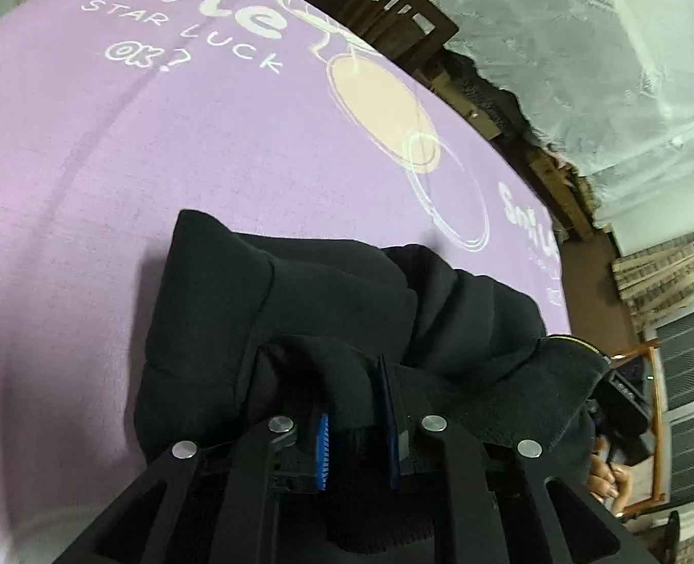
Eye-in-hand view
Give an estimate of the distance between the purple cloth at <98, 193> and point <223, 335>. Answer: Roughly 3.3 inches.
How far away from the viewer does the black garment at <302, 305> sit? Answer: Estimated at 5.0 inches.
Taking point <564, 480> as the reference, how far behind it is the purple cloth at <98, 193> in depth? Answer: My estimate is 1.8 inches.
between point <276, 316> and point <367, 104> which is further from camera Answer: Probably point <367, 104>.
